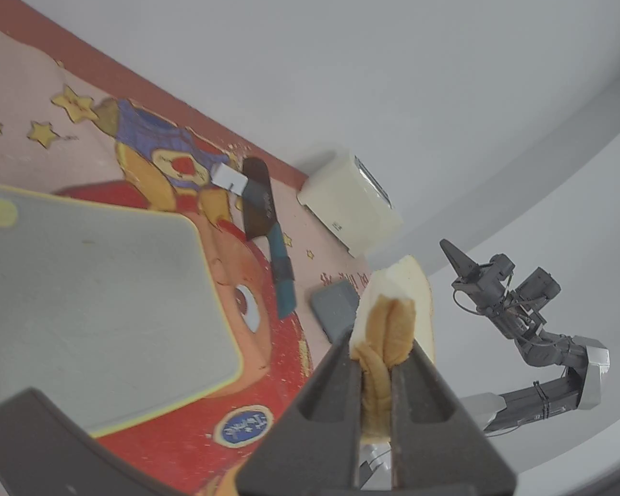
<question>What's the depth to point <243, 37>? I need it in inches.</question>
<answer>13.3 inches.</answer>
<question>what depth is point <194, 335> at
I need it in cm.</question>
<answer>24.5 centimetres.</answer>
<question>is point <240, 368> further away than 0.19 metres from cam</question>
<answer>Yes.</answer>
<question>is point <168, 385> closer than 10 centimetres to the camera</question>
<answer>No.</answer>
